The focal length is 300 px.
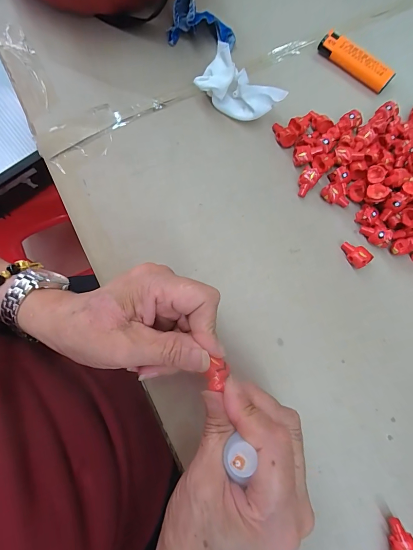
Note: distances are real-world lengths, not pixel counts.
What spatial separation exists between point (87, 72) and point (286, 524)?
1.343ft

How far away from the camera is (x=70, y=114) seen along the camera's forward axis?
303 mm

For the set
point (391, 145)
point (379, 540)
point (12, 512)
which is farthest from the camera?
point (391, 145)

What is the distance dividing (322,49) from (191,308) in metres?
0.31

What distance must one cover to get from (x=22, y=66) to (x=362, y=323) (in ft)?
1.39

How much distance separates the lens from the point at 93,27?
33.4 cm

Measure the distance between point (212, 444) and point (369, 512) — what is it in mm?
145

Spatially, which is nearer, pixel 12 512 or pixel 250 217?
pixel 12 512

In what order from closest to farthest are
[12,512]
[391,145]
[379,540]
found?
1. [12,512]
2. [379,540]
3. [391,145]

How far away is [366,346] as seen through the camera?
0.25 m

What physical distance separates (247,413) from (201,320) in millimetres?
59

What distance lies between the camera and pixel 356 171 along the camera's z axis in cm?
27.5

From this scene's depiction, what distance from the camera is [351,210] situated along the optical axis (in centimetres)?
27.9

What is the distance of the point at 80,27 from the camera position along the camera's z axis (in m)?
0.34

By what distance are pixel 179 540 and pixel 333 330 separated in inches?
7.17

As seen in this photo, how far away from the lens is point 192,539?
0.16 metres

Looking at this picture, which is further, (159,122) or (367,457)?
(159,122)

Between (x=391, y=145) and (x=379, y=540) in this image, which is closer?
(x=379, y=540)

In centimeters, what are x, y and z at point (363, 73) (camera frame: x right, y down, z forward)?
(15.9, -20.5, 30.5)

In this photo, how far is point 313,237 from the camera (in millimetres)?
273

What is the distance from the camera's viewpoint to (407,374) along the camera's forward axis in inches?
9.62

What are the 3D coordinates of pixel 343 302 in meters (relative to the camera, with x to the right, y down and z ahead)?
(0.119, 0.024, 0.261)

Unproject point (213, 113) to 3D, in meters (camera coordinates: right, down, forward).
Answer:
(0.007, -0.162, 0.301)
